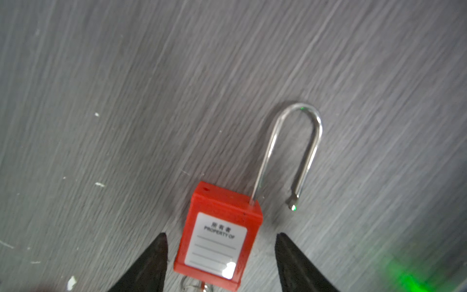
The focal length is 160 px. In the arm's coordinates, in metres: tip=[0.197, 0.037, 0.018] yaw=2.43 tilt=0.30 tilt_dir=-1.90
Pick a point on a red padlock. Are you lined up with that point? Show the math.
Red padlock: pixel (217, 242)
Spot straight below the gripper: (221, 240)
Offset right in the image ≈ -0.002 m
Offset up in the image ≈ 0.004 m
Image right, in the arm's axes = (cos(yaw), sin(yaw)) = (cos(2.43), sin(2.43)) = (-0.757, 0.653)
Image up, in the arm's axes = (-sin(yaw), cos(yaw)) = (-0.653, -0.757)
Move = offset right * image right + offset up * image up = -0.002 * (-0.757, 0.653) + 0.004 * (-0.653, -0.757) = (-0.001, -0.004) m
Goal = tip + move = (0.197, 0.037) + (-0.001, -0.004) = (0.196, 0.033) m
Distance to move = sqrt((-0.001)^2 + (-0.004)^2) = 0.004 m
Lined up (within 0.02 m)? 0.004 < 0.02, so yes
